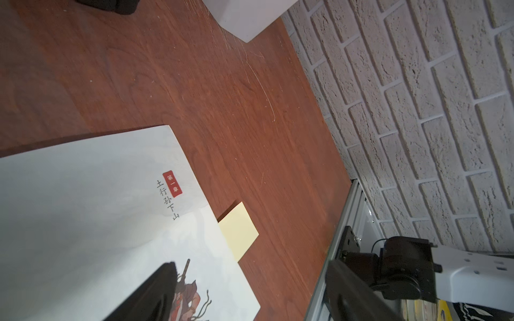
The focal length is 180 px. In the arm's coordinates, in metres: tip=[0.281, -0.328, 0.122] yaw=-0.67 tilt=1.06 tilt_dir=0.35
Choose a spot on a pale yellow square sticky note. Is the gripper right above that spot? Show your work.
Pale yellow square sticky note: pixel (240, 232)
Going straight down, the gripper lands at: (175, 252)
Error right in the image ≈ 0.079 m
Error up in the image ≈ 0.018 m
Image right, in the arm's axes = (cos(yaw), sin(yaw)) = (cos(-0.67), sin(-0.67)) = (0.784, -0.621)
Image up, in the arm's axes = (-sin(yaw), cos(yaw)) = (0.621, 0.784)
Move = error right · image right + error up · image up = 0.079 · (0.784, -0.621) + 0.018 · (0.621, 0.784) = (0.073, -0.035) m
New position = tip + move = (0.281, -0.328) + (0.073, -0.035) = (0.354, -0.363) m
Length of the move = √(0.073² + (-0.035)²) = 0.081 m
Lined up (within 0.02 m)? 0.081 ≥ 0.02, so no
